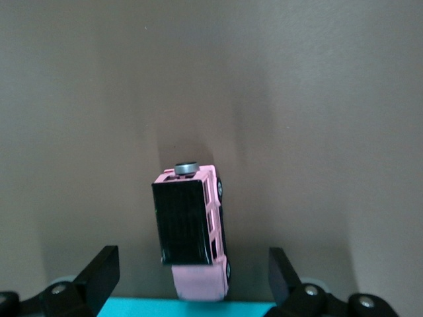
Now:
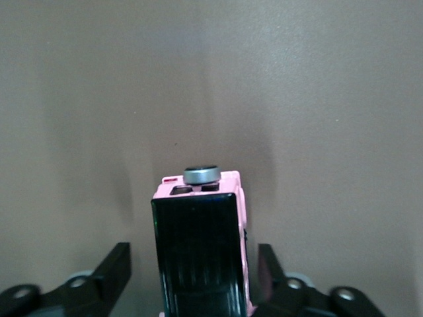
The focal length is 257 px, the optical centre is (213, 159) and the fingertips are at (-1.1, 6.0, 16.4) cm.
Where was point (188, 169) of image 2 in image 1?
[177, 164]
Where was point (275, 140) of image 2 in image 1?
[244, 143]
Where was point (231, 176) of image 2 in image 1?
[207, 168]
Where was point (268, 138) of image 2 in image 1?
[240, 142]
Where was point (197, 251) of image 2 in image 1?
[179, 216]
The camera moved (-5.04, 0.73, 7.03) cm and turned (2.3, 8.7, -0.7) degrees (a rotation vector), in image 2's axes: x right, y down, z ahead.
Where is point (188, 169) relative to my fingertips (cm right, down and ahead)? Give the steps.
Match in image 1: (177, 164)
Lens distortion: small
With the camera's turn undone = (177, 164) rotated by (-2.3, -8.7, 0.7) degrees = (136, 174)
Disparity in x = 136 - 188 = -52 px
Pixels from centre = 136 - 213 = -77 px
Depth = (focal length * move right - pixels from centre * move ahead) / disparity = (257 * (-5.04) - (-77) * 7.03) / (-52) = (-1295.28 - (-541.31)) / (-52) = -753.97 / (-52) = 14.5 cm
Right of the camera = (x - centre x) * depth / focal length = (188 - 213) * 14.5 / 257 = -1.4 cm
Down from the camera = (y - centre y) * depth / focal length = (169 - 159) * 14.5 / 257 = 0.6 cm
Offset = (right, down, depth) - fingertips = (-1.4, 0.6, 14.5) - (-1.1, 6.0, 16.4) = (-0.3, -5.4, -1.9) cm
Between the fingers? no
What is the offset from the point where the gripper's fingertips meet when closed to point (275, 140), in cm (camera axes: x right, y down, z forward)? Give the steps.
Match in image 1: (244, 143)
Lens distortion: small
With the camera's turn undone = (244, 143) rotated by (-2.3, -8.7, 0.7) degrees = (205, 154)
Disparity in x = 205 - 275 = -70 px
Pixels from centre = 205 - 213 = -8 px
Depth = (focal length * move right - pixels from centre * move ahead) / disparity = (257 * (-5.04) - (-8) * 7.03) / (-70) = (-1295.28 - (-56.24)) / (-70) = -1239.04 / (-70) = 17.7 cm
Right of the camera = (x - centre x) * depth / focal length = (275 - 213) * 17.7 / 257 = 4.3 cm
Down from the camera = (y - centre y) * depth / focal length = (140 - 159) * 17.7 / 257 = -1.3 cm
Offset = (right, down, depth) - fingertips = (4.3, -1.3, 17.7) - (-1.1, 6.0, 16.4) = (5.4, -7.3, 1.3) cm
Between the fingers? no
